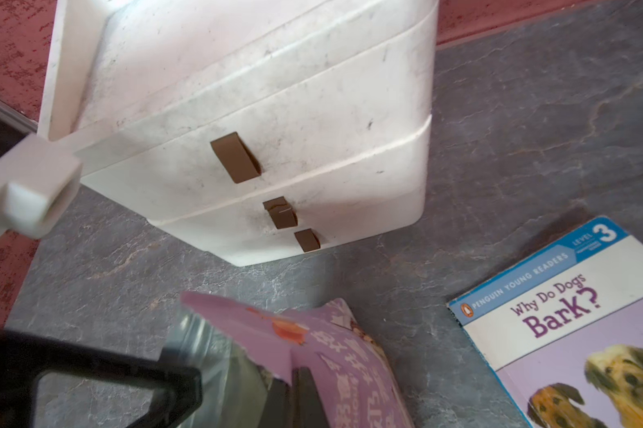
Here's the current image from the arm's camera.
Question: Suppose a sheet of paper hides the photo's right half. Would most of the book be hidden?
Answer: yes

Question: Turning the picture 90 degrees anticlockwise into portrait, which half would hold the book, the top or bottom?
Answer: top

